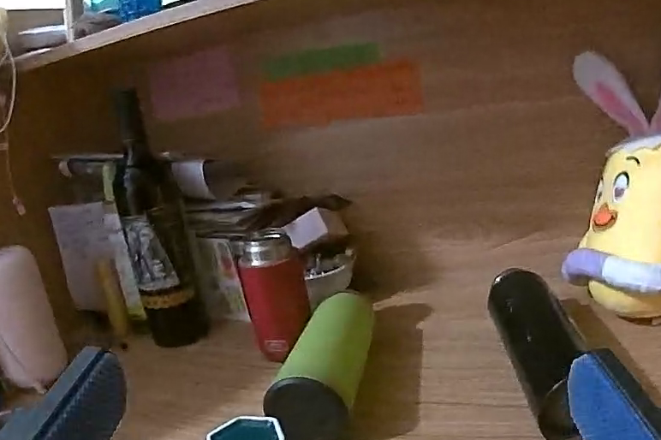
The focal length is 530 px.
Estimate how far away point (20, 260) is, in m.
0.493
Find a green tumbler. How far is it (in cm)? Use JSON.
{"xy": [313, 389], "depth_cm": 36.6}
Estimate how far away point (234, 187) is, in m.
0.681
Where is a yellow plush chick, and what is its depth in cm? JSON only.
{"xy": [652, 207], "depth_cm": 41.0}
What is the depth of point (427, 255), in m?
0.656
